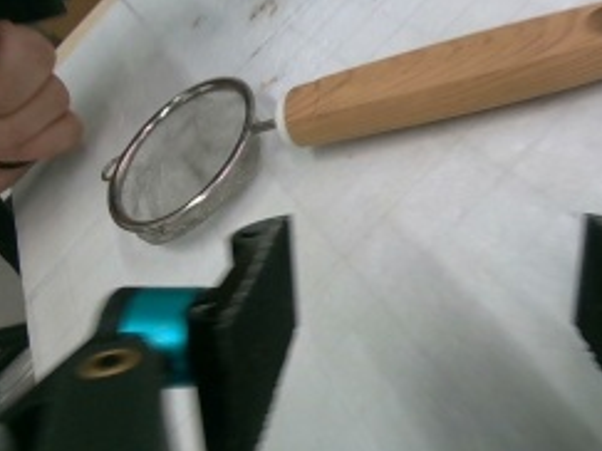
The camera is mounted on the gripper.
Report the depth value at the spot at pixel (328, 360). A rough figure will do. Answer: In camera coordinates, the spot at pixel (328, 360) has a depth of 141 millimeters.
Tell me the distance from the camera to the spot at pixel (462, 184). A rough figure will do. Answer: From where the picture was taken, the spot at pixel (462, 184) is about 141 millimeters away.
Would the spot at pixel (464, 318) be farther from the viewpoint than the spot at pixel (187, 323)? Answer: Yes.
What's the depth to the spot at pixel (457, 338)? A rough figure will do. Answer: The distance from the camera to the spot at pixel (457, 338) is 122 millimeters.
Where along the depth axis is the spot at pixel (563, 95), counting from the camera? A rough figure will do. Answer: Seen from the camera, the spot at pixel (563, 95) lies at a depth of 135 millimeters.
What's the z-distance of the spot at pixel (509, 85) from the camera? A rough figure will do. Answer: The distance from the camera to the spot at pixel (509, 85) comes out to 134 millimeters.
